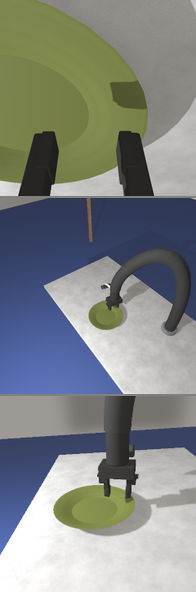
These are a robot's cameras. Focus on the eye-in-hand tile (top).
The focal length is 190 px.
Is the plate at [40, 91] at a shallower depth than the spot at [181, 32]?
No.
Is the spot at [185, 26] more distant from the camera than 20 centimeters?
No.
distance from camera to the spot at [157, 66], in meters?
0.136 meters.
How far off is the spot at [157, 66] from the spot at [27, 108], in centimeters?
11.1 centimeters.
